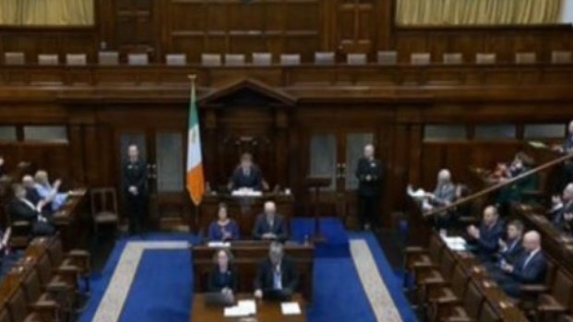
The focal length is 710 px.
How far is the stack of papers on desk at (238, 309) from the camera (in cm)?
772.5
